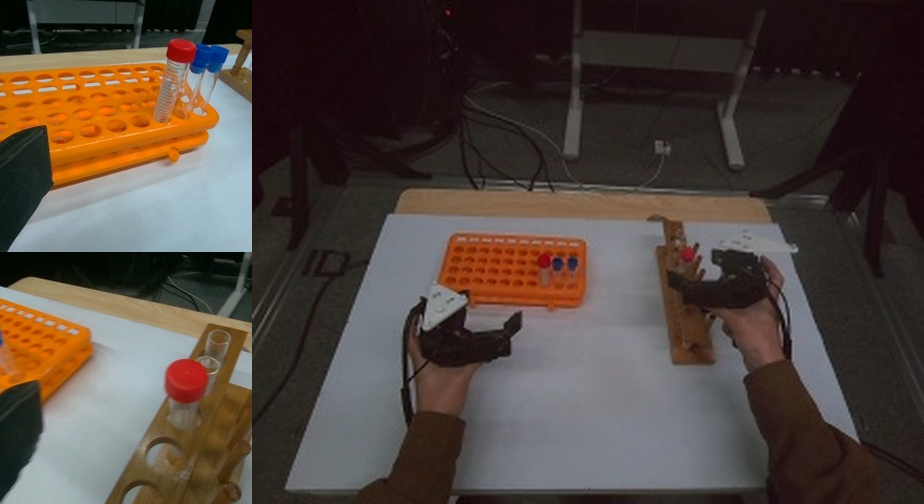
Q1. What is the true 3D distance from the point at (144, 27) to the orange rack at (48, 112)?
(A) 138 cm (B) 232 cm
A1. (B)

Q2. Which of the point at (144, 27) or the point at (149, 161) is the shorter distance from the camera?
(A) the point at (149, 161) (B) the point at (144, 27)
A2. (A)

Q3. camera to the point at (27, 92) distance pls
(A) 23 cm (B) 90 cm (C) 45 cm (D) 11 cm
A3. (A)

